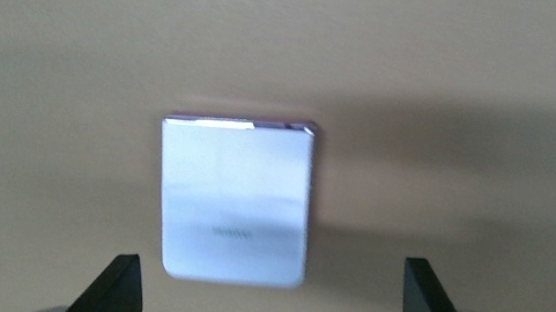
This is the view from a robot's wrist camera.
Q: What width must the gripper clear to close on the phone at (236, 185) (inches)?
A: 2.9
